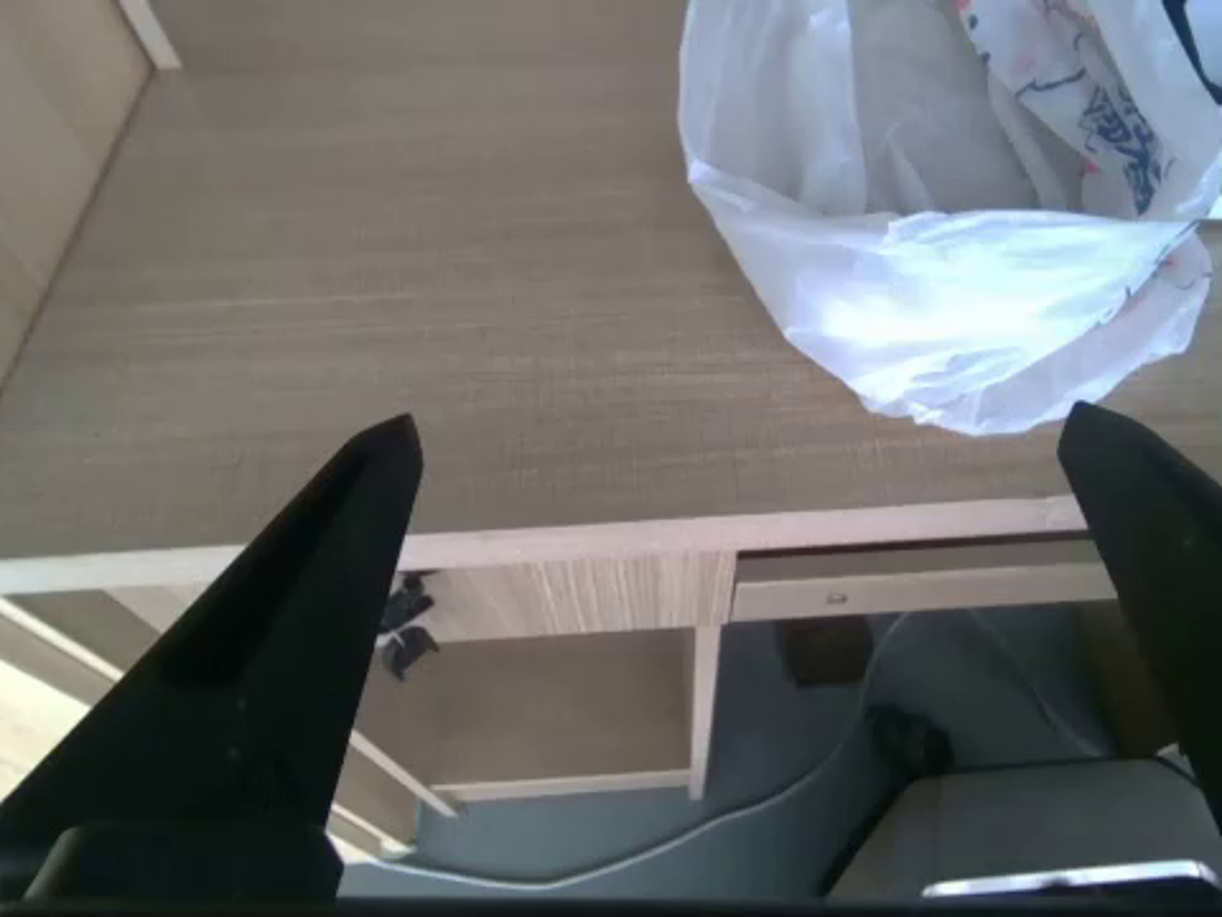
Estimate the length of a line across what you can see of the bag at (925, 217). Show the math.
Actual size ≈ 17.0 cm
Endpoints: (714, 217), (1200, 217)
Size in pixels = 1200 − 714 = 486 px
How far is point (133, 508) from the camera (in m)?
0.31
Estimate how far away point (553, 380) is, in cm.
33.8
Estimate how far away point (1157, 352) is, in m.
0.32
